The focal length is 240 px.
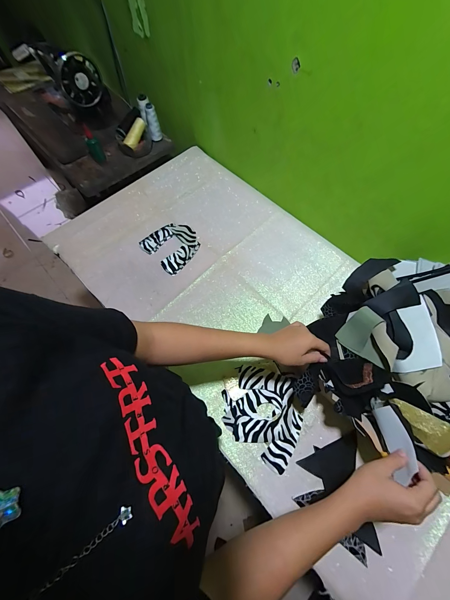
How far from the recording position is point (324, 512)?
322mm

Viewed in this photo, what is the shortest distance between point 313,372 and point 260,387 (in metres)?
0.13

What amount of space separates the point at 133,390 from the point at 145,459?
56 mm

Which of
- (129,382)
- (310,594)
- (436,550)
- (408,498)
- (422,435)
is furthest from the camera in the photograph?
(310,594)

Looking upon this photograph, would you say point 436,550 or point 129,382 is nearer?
point 129,382

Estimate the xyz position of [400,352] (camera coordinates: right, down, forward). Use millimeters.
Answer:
(309, 92, 428)

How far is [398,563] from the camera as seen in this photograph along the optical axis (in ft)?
1.39

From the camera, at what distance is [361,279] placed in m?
0.50

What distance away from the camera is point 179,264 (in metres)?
0.68

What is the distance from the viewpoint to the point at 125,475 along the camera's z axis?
0.18 metres

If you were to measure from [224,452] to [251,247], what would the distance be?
527 mm

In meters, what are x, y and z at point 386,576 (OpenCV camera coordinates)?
(0.278, 0.475, 0.419)

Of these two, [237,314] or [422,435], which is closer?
[422,435]

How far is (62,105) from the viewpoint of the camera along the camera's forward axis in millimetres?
943

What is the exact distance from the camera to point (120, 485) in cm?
17.6

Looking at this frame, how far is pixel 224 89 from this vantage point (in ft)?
2.36

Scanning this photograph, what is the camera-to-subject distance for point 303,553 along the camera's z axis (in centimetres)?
30.0

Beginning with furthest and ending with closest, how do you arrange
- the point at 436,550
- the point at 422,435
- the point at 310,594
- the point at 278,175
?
1. the point at 310,594
2. the point at 278,175
3. the point at 436,550
4. the point at 422,435

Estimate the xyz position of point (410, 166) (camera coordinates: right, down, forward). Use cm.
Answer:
(35.2, -25.2, 46.2)

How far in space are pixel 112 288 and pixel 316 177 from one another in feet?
2.00

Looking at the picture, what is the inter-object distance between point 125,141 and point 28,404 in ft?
3.02

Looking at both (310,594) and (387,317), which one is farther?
(310,594)

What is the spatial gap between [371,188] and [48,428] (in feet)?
2.12
